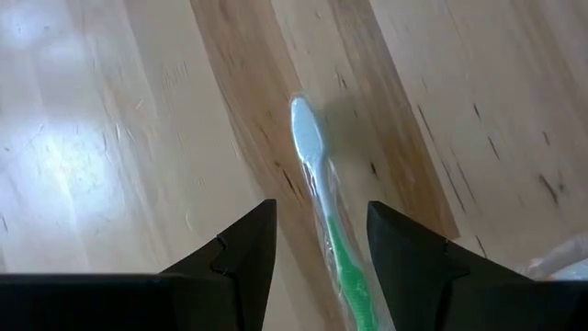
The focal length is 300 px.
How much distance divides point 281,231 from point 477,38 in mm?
126

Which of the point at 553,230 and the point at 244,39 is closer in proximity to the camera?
the point at 553,230

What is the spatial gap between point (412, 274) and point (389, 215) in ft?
0.076

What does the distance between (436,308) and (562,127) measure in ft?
0.343

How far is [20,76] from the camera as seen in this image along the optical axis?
0.215 meters

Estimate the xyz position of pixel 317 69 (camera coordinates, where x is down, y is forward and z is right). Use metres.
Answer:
(-0.049, 0.148, 0.011)

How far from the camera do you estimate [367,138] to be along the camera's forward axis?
0.141m

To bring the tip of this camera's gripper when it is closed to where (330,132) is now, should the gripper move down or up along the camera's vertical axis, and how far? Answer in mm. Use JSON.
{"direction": "up", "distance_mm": 36}

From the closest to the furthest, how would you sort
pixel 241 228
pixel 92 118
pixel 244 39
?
1. pixel 241 228
2. pixel 244 39
3. pixel 92 118

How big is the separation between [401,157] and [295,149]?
0.052 metres

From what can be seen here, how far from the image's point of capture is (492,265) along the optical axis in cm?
6.3

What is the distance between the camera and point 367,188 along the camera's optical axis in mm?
141

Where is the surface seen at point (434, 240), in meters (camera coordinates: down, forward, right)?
(0.018, 0.075, 0.035)

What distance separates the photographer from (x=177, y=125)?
17.4 centimetres

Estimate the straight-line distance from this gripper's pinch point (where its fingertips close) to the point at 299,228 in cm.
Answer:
4.5

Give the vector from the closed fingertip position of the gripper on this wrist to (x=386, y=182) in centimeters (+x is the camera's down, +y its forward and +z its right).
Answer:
(-1.2, 2.9, 3.2)

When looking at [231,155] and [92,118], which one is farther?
[92,118]

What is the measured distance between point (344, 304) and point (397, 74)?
113 mm

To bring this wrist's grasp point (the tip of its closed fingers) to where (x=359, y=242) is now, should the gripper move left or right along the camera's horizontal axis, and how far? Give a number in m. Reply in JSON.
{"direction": "right", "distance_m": 0.020}

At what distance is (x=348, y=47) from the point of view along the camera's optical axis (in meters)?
0.143

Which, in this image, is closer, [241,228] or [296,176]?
[241,228]

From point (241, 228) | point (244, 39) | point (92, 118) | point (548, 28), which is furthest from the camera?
point (92, 118)

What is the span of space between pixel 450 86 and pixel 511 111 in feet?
0.085

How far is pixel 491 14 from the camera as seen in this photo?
0.407 feet

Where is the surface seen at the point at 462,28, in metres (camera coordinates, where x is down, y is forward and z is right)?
(-0.061, 0.127, 0.072)

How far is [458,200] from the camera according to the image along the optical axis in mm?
129

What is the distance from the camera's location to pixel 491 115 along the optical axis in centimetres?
12.5
